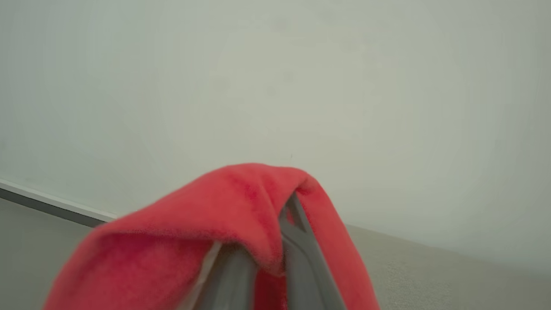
Of the spot at pixel <500, 123> and the spot at pixel <86, 25>, the shallower in depth is the spot at pixel <500, 123>.
The spot at pixel <393, 192> and the spot at pixel <405, 257> differ in depth, and the closer of them is the spot at pixel <405, 257>.
The estimated depth of the spot at pixel <452, 84> from the camera is 515 mm.
A straight line from the spot at pixel <405, 257> to the spot at pixel <286, 158> would be 315 mm long.
From the viewpoint of this photo, the spot at pixel <286, 158> is 620 mm away.
The distance between the lens and the spot at pixel <223, 38> is 564 mm.
Measured point to point, the spot at pixel <86, 25> and the spot at pixel <393, 192> are 764 mm apart.
